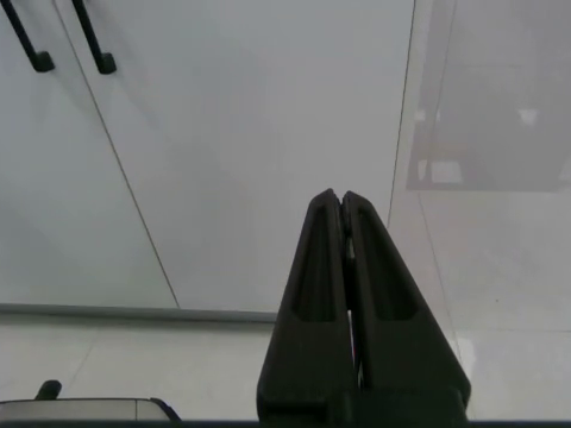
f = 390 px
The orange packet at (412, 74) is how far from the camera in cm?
not found
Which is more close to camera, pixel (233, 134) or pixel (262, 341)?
pixel (233, 134)
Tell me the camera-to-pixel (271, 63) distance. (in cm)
43.9
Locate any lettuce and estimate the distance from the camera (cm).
not in the image
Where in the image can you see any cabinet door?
(256, 131)
